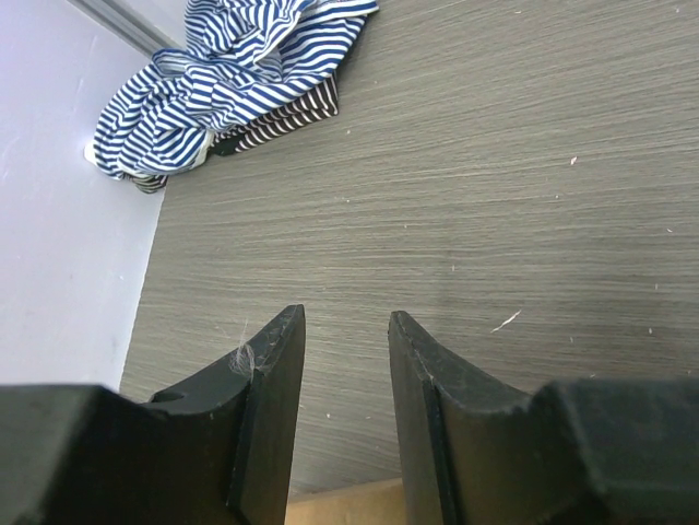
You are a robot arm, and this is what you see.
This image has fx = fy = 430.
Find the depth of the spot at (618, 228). Approx. 27.4 cm
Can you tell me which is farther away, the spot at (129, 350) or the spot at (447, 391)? The spot at (129, 350)
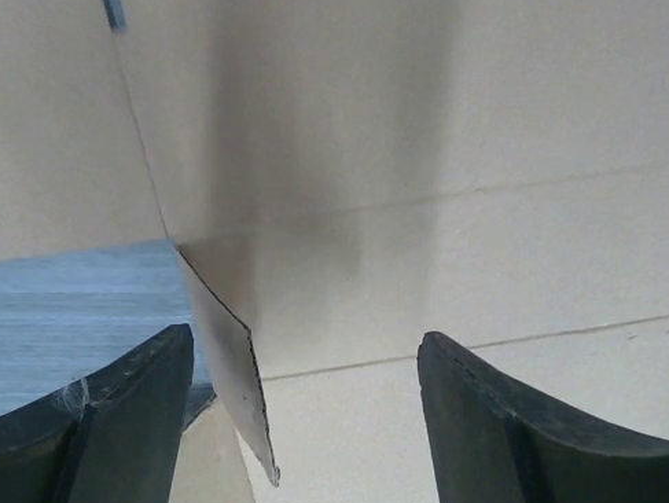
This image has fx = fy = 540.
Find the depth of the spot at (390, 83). Approx. 15.4 cm
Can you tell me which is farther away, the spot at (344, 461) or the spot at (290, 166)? The spot at (344, 461)
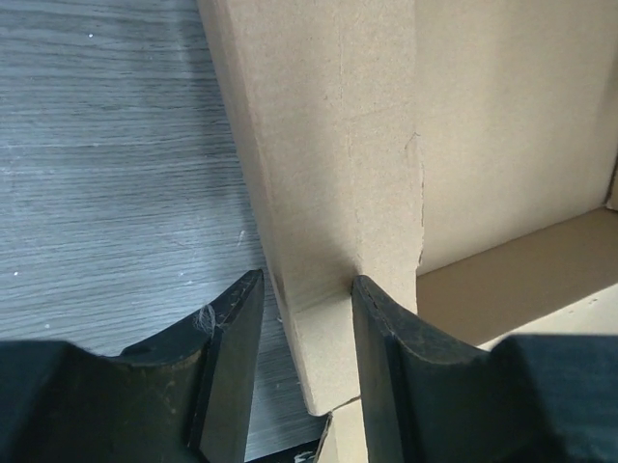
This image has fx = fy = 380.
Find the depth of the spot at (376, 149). Approx. 13.3 cm
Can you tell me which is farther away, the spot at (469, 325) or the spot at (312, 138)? The spot at (469, 325)
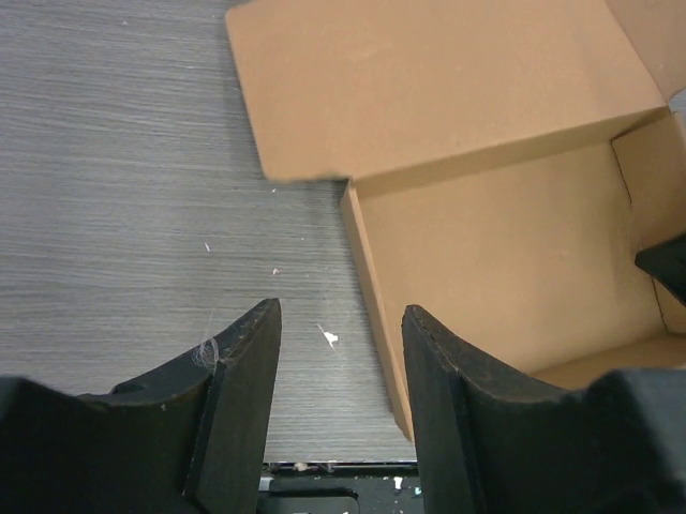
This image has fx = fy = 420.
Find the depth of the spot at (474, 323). Approx. 35.0 cm
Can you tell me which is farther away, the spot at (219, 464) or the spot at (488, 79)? The spot at (488, 79)
